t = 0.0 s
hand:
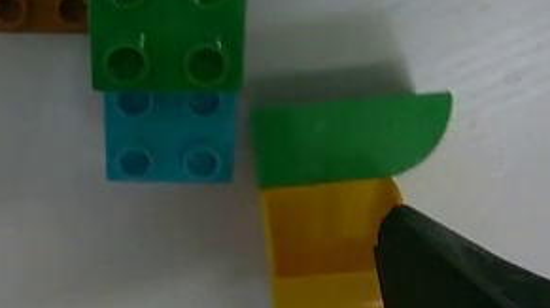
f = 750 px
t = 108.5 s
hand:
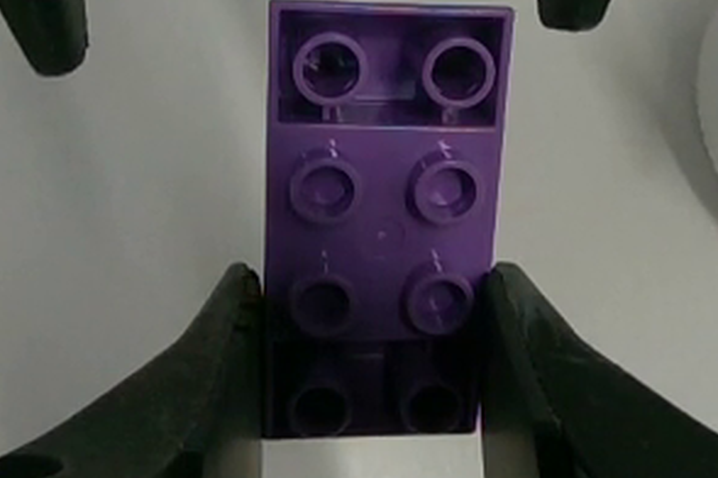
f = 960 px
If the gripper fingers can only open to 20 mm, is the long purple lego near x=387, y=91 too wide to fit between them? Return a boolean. True
